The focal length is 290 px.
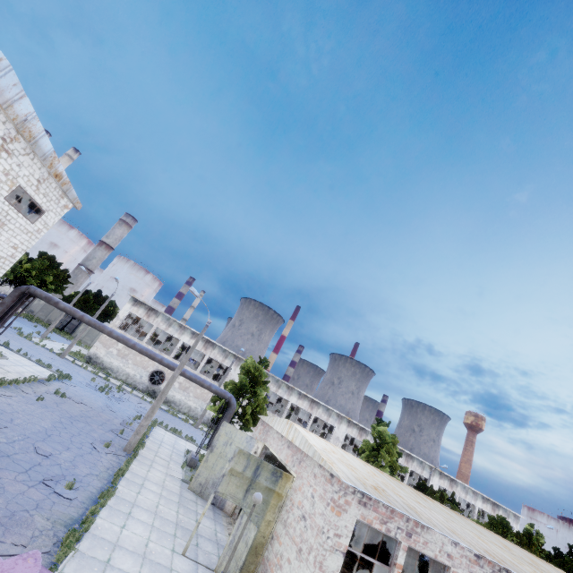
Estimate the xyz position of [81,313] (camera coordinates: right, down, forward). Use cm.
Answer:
(-1464, 195, 2050)

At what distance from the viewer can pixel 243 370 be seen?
25.8 meters

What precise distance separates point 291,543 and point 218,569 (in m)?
3.04

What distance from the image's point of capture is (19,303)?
64.7ft

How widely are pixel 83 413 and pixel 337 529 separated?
18.4m

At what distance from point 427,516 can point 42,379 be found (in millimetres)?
25677

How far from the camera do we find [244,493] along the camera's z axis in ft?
36.9

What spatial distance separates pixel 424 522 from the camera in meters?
9.34

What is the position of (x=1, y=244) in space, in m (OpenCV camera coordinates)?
(-15.92, -2.32, 15.99)

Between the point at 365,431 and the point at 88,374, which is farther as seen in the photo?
the point at 365,431

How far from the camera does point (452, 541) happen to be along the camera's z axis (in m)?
9.41

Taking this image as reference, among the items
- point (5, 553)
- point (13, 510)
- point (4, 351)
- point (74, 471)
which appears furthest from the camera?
point (4, 351)

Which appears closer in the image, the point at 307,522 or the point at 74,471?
the point at 307,522

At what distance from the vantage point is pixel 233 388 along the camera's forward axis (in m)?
24.2

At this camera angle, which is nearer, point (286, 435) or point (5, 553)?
point (5, 553)

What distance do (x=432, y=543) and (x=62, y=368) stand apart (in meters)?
32.1

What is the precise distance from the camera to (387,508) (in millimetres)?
9070

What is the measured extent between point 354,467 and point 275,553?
164 inches

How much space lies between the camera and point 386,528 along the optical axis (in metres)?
8.91

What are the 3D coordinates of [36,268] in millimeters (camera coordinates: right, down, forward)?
(-36111, -2649, 41344)

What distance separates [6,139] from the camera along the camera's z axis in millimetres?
13078

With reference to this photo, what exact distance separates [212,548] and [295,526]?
468cm

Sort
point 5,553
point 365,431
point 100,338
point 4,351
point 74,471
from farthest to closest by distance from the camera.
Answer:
1. point 365,431
2. point 100,338
3. point 4,351
4. point 74,471
5. point 5,553
